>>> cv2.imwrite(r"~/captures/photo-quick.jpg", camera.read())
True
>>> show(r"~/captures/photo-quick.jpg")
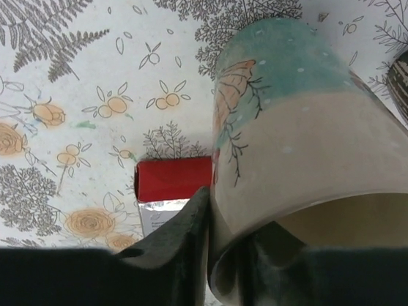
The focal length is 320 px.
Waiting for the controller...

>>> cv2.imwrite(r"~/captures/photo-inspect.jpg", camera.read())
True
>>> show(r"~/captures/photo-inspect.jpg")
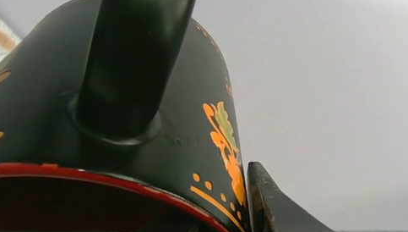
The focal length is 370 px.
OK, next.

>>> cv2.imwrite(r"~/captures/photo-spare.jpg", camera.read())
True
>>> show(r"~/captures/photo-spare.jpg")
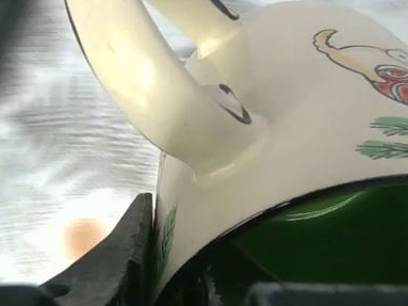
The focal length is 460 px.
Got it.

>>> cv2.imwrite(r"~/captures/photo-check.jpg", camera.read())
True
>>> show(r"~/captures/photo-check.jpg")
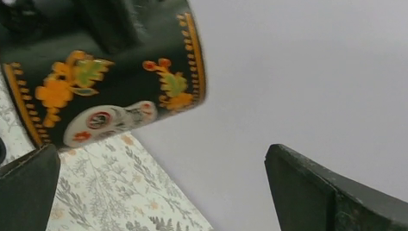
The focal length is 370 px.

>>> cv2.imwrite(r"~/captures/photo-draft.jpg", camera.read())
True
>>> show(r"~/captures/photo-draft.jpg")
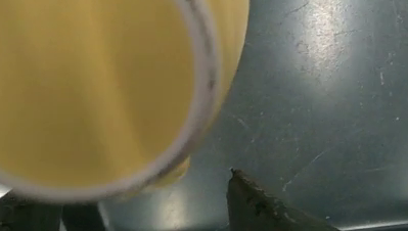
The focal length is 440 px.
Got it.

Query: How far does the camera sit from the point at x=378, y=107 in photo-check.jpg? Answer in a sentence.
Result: In camera coordinates, the point at x=378, y=107 in photo-check.jpg has a depth of 0.596 m.
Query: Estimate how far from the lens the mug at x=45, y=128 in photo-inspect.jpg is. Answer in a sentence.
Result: The distance from the camera to the mug at x=45, y=128 in photo-inspect.jpg is 0.082 m.
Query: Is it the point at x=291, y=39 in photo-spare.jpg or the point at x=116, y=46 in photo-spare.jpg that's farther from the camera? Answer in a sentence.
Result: Between the point at x=291, y=39 in photo-spare.jpg and the point at x=116, y=46 in photo-spare.jpg, the object deeper in the scene is the point at x=291, y=39 in photo-spare.jpg.
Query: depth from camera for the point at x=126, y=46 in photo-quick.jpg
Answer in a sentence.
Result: The z-distance from the camera to the point at x=126, y=46 in photo-quick.jpg is 0.190 m.
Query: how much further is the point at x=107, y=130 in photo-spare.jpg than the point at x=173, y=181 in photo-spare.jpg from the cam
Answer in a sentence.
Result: How much farther the point at x=107, y=130 in photo-spare.jpg is than the point at x=173, y=181 in photo-spare.jpg from the camera: 0.254 m.
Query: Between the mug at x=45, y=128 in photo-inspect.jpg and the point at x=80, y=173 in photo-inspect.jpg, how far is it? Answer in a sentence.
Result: The 3D distance between the point at x=80, y=173 in photo-inspect.jpg and the mug at x=45, y=128 in photo-inspect.jpg comes to 0.014 m.
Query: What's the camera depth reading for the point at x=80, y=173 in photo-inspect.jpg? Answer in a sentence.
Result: In camera coordinates, the point at x=80, y=173 in photo-inspect.jpg has a depth of 0.076 m.
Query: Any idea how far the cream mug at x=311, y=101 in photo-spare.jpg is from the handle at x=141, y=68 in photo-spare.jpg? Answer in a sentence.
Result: distance from the cream mug at x=311, y=101 in photo-spare.jpg to the handle at x=141, y=68 in photo-spare.jpg is roughly 0.038 m
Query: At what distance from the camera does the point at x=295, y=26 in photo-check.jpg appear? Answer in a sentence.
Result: As far as I can tell, the point at x=295, y=26 in photo-check.jpg is 0.638 m from the camera.
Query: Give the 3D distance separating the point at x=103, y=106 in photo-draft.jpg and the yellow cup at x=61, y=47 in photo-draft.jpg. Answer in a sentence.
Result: The vector from the point at x=103, y=106 in photo-draft.jpg to the yellow cup at x=61, y=47 in photo-draft.jpg has a length of 0.012 m.
